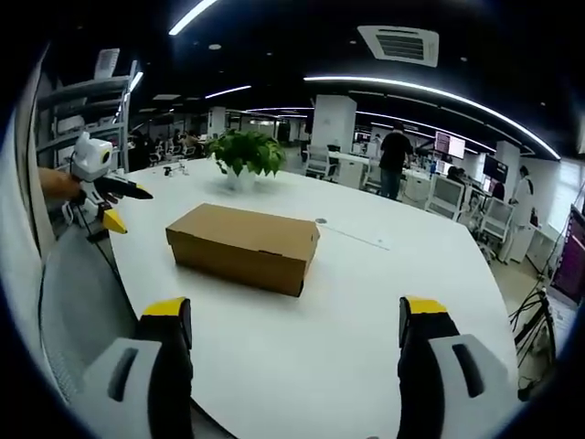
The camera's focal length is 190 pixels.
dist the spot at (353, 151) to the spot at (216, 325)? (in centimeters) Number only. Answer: 607.4
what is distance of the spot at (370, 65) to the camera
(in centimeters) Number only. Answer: 255.5
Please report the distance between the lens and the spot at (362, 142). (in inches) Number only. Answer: 213.9
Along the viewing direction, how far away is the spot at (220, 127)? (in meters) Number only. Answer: 5.658
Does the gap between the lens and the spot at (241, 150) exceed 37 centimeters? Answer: Yes.
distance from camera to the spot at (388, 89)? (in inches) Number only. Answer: 140.9
